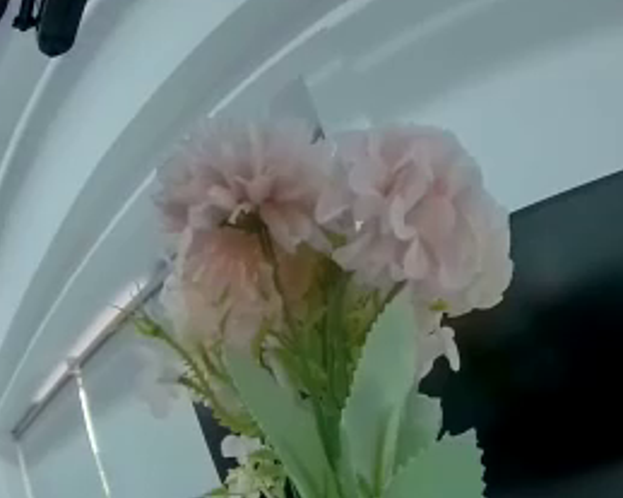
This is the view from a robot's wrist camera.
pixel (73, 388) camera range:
1.68 m
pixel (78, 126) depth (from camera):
1.24 m
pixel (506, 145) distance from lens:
0.56 m
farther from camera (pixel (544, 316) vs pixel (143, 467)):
pixel (143, 467)
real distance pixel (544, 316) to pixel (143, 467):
1.51 m
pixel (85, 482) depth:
1.53 m
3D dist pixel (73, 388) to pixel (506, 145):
2.09 m
